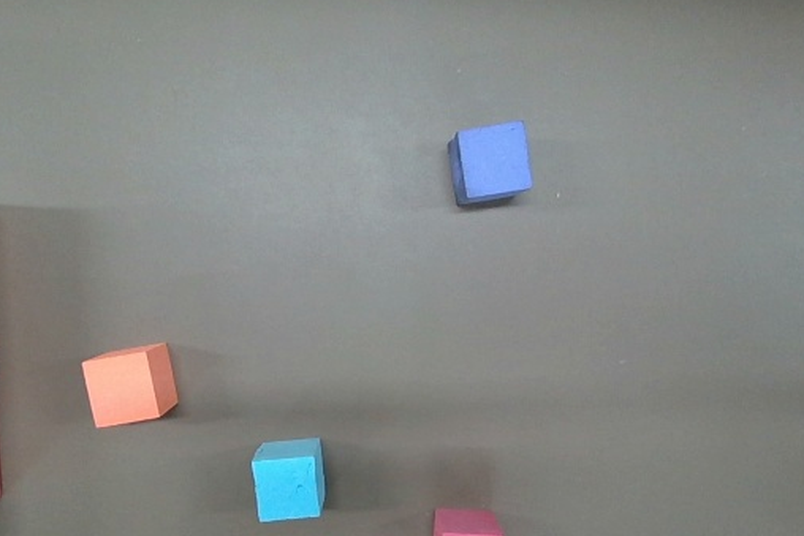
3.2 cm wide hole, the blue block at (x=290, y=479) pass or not Nope
